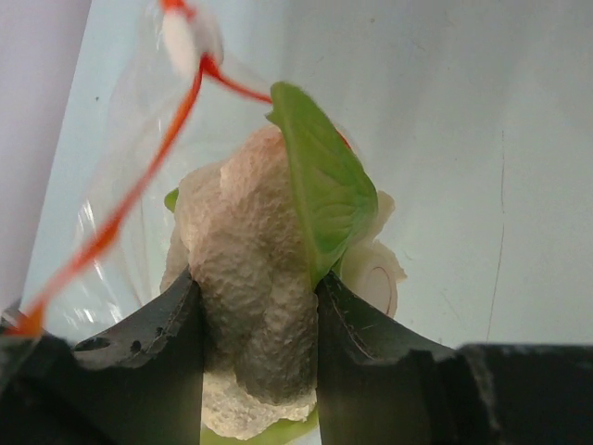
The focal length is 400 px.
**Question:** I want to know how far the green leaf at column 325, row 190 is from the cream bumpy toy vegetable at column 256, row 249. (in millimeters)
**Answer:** About 26 millimeters.

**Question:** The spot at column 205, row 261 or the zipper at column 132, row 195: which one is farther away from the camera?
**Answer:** I think the zipper at column 132, row 195.

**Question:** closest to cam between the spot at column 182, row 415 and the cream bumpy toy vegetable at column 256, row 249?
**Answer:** Should be the spot at column 182, row 415.

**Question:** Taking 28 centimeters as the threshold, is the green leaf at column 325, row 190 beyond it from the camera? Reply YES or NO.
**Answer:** NO

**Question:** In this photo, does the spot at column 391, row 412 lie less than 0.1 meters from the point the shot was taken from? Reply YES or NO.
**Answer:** YES

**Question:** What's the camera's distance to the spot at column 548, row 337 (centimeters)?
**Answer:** It's 28.5 centimeters away.

